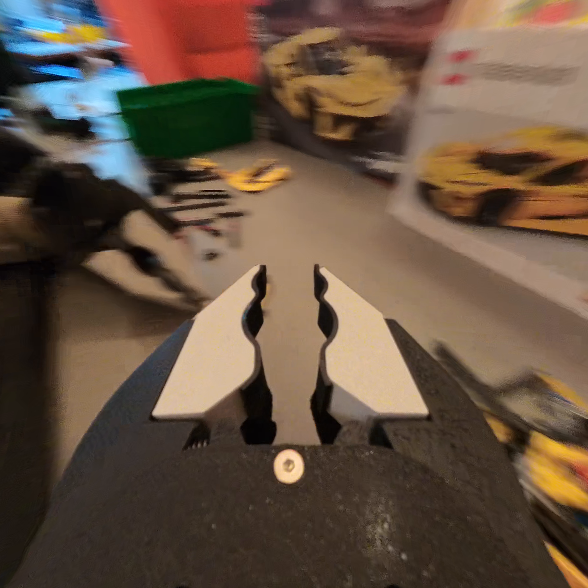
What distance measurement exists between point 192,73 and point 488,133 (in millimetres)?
734

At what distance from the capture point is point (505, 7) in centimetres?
24.5

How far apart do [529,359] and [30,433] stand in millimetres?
392

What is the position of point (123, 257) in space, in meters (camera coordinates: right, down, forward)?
(-0.151, -0.033, 0.221)

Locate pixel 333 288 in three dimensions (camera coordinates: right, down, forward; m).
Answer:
(0.017, -0.003, 0.112)

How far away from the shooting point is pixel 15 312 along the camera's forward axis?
0.24 m

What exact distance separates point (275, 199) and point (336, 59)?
0.24 metres

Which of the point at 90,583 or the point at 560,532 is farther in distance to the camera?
the point at 560,532

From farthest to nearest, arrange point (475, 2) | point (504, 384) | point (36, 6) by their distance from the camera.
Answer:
point (36, 6)
point (475, 2)
point (504, 384)

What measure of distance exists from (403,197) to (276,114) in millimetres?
382

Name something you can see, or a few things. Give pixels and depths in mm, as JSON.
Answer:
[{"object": "green bin", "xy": [189, 116], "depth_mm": 505}]

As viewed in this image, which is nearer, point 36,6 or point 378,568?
point 378,568

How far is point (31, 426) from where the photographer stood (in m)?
0.18

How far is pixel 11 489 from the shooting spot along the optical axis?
15.4cm

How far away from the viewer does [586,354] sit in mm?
213

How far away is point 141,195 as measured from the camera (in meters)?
0.22

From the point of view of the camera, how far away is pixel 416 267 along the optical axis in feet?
0.97

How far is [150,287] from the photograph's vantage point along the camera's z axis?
0.741ft
